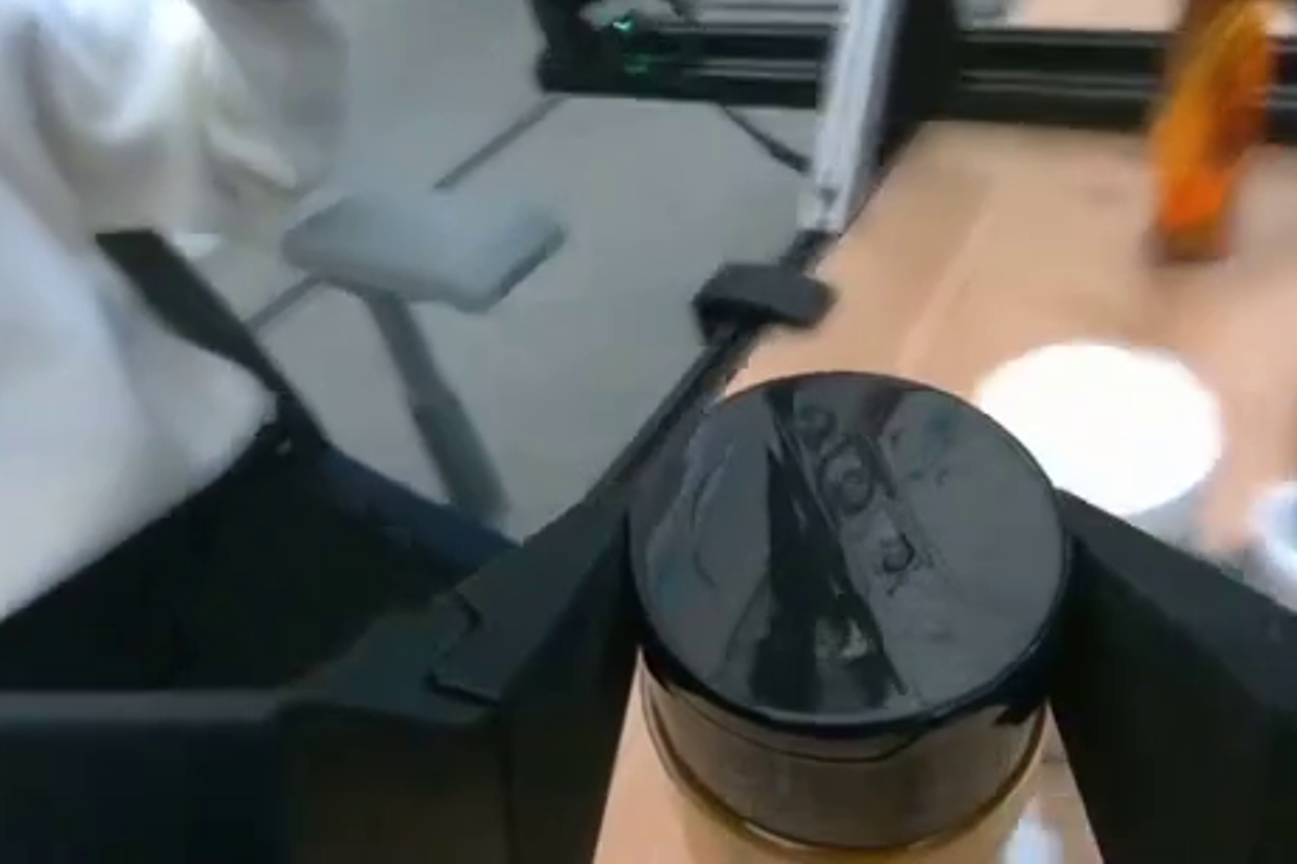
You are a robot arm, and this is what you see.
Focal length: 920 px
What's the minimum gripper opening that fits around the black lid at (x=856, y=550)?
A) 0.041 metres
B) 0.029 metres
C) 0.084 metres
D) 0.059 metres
A)
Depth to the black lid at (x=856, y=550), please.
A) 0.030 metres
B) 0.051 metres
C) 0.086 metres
C)
